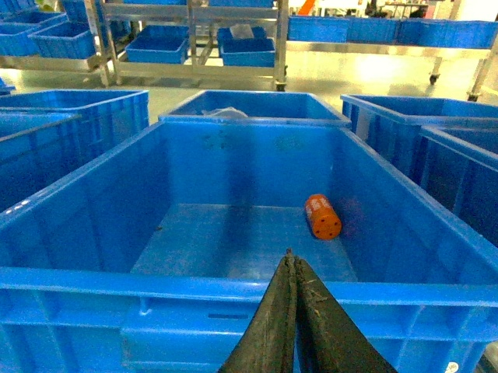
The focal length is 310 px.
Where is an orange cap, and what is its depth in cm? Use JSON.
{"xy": [323, 217], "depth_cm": 47.7}
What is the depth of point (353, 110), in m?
0.872
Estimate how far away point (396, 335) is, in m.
0.160
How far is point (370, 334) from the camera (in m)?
0.166
